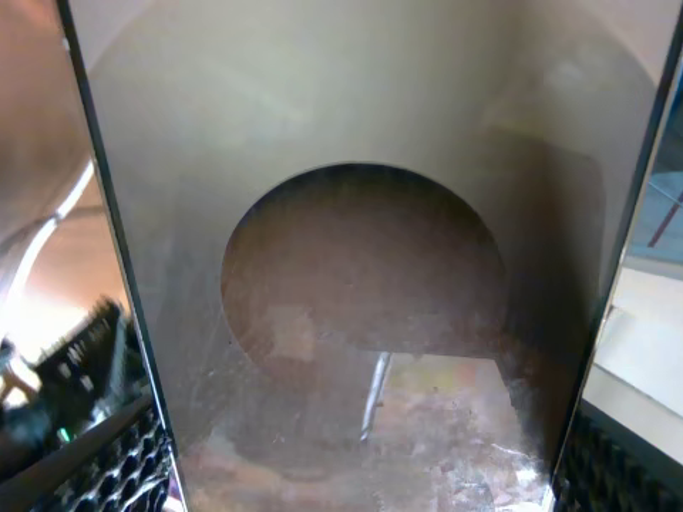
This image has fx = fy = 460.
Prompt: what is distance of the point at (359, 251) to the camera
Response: 0.072 metres.

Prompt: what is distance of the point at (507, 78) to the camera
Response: 0.059 metres.

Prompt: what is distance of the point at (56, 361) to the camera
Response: 0.384 metres.

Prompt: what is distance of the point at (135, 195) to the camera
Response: 0.072 metres.

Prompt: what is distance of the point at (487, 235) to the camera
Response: 0.070 metres.

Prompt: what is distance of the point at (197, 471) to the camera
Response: 0.096 metres.

